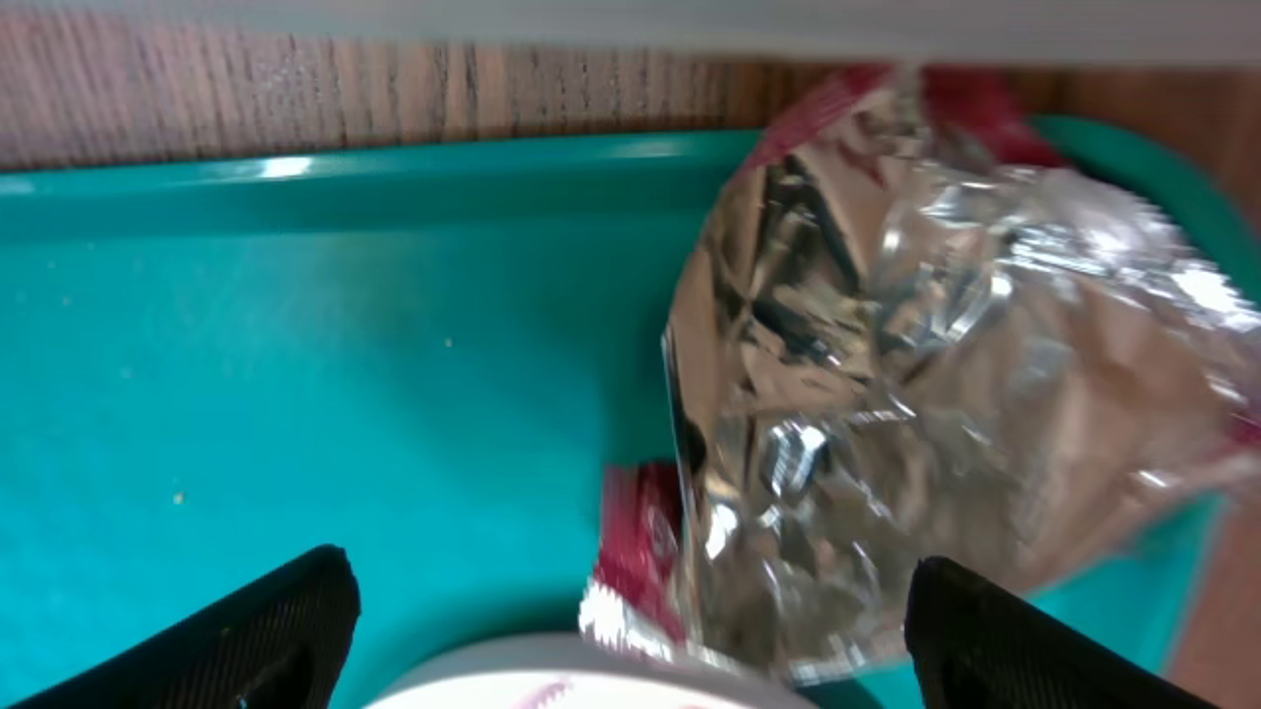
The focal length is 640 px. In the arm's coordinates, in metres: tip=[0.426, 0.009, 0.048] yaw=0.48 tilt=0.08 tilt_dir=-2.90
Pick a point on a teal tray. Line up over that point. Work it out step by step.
Teal tray: pixel (330, 355)
Spot straight below the gripper: (637, 486)
Gap right in the picture ≈ -0.073 m
Gap up in the picture ≈ 0.009 m
Picture right, in the arm's axes = (cos(yaw), sin(yaw)) = (cos(0.48), sin(0.48)) = (0.887, 0.462)
Picture up, in the arm's axes = (-sin(yaw), cos(yaw)) = (-0.462, 0.887)
Move = gap right · picture right + gap up · picture up = -0.073 · (0.887, 0.462) + 0.009 · (-0.462, 0.887) = (-0.069, -0.026) m
New position = tip + move = (0.426, 0.009) + (-0.069, -0.026) = (0.357, -0.017) m
Distance to move = √((-0.069)² + (-0.026)²) = 0.074 m
Lined up before moving (within 0.02 m)? 0.074 ≥ 0.02, so no
